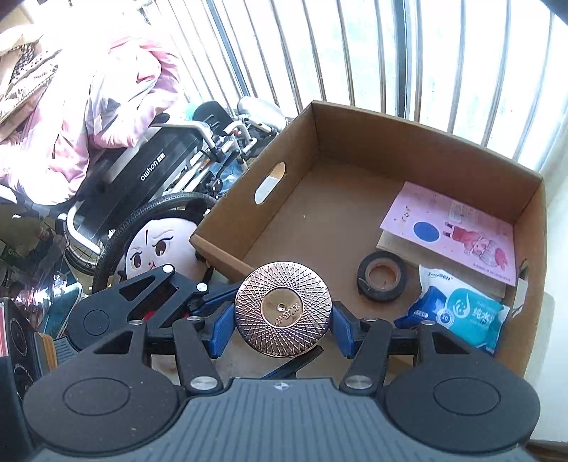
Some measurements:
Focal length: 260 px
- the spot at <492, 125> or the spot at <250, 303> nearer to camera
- the spot at <250, 303>
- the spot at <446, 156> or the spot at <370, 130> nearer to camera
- the spot at <446, 156>
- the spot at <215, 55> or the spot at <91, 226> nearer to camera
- the spot at <91, 226>
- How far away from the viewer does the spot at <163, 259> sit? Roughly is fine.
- 30 cm
